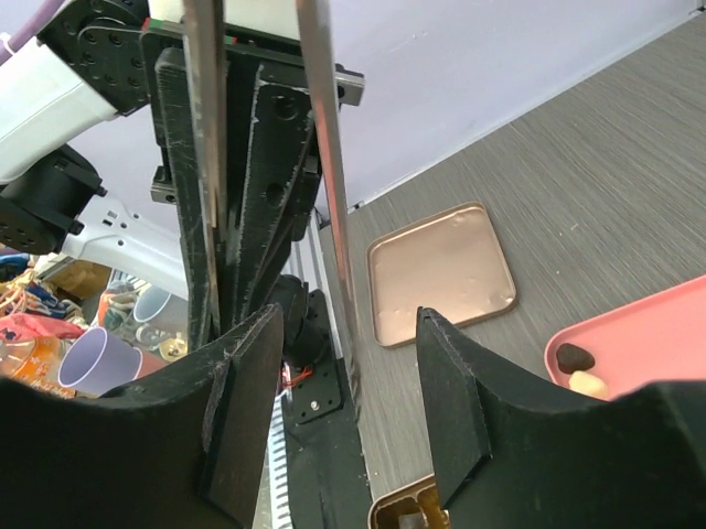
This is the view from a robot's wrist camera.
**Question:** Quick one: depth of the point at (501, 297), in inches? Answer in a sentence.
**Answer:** Measured from the camera, the point at (501, 297) is 20.2 in away.

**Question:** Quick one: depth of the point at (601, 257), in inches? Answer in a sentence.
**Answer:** Measured from the camera, the point at (601, 257) is 19.0 in away.

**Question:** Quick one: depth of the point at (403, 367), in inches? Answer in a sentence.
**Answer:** Measured from the camera, the point at (403, 367) is 20.7 in away.

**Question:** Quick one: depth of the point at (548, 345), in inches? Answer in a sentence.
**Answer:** Measured from the camera, the point at (548, 345) is 17.3 in away.

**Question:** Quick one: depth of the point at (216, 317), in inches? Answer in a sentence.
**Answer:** Measured from the camera, the point at (216, 317) is 6.7 in away.

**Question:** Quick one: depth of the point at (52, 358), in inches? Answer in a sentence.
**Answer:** Measured from the camera, the point at (52, 358) is 28.1 in away.

